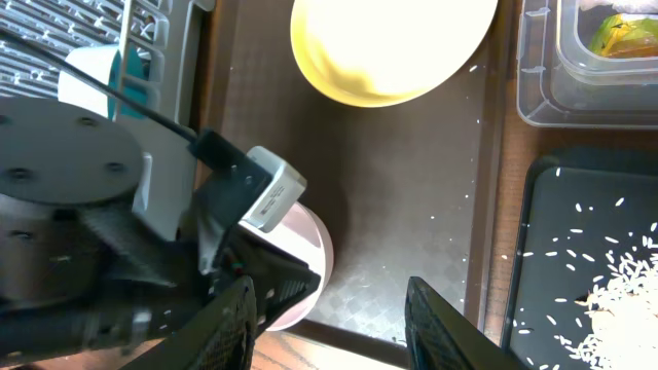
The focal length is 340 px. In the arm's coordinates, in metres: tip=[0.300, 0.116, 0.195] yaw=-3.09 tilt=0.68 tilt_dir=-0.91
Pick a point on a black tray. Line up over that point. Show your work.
Black tray: pixel (604, 176)
Where the gripper would land: (429, 252)
Error right in the image ≈ 0.120 m
Error up in the image ≈ 0.056 m
Image right, in the arm's axes = (cos(yaw), sin(yaw)) = (cos(-3.09), sin(-3.09)) = (-0.999, -0.052)
Image up, in the arm's axes = (-sin(yaw), cos(yaw)) = (0.052, -0.999)
Move = error right × image right + error up × image up = 0.120 × (-0.999, -0.052) + 0.056 × (0.052, -0.999) = (-0.117, -0.062) m
Target = tip + move = (0.300, 0.116) + (-0.117, -0.062) = (0.183, 0.054) m
Length of the move = √((-0.117)² + (-0.062)²) = 0.132 m
Lined up already (within 0.02 m)? 0.132 ≥ 0.02, so no
